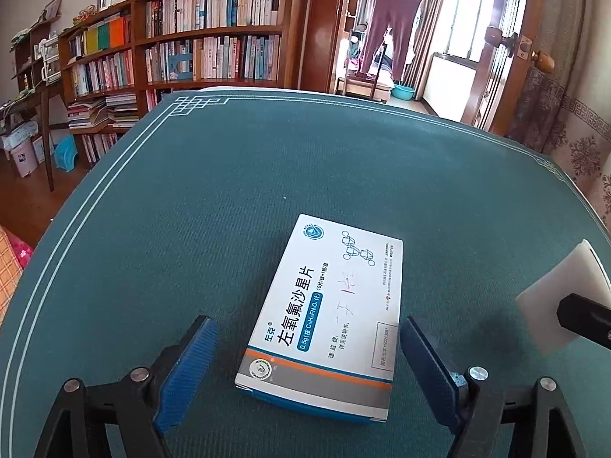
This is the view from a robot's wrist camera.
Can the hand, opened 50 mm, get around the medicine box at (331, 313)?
nope
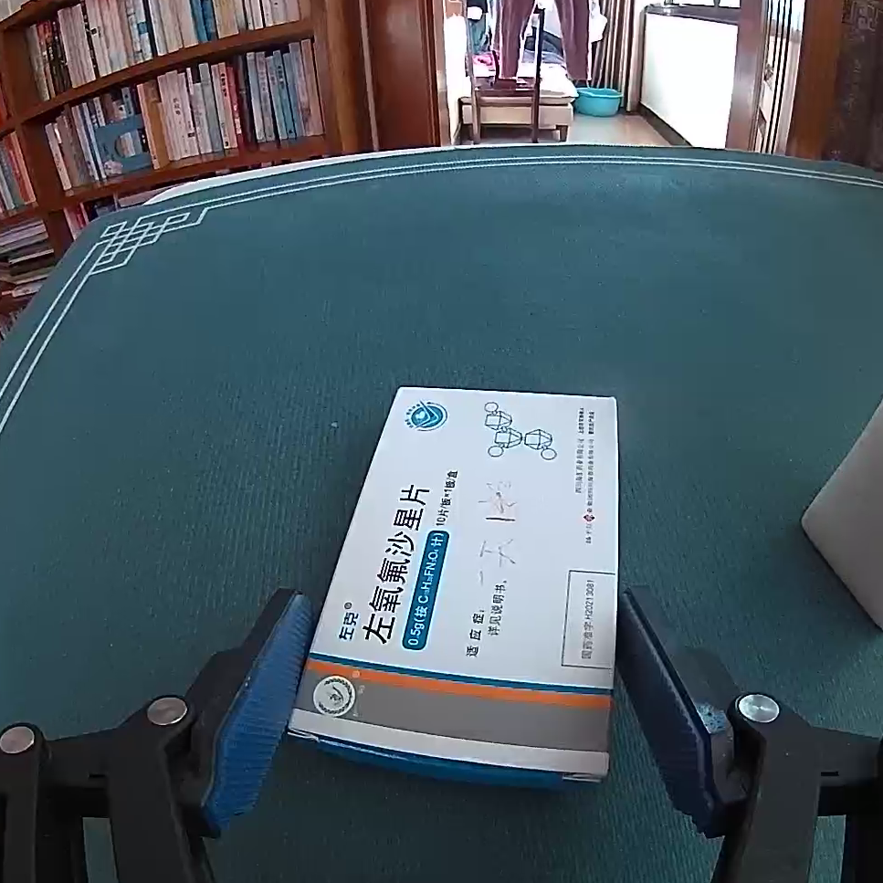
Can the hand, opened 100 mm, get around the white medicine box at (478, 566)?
yep
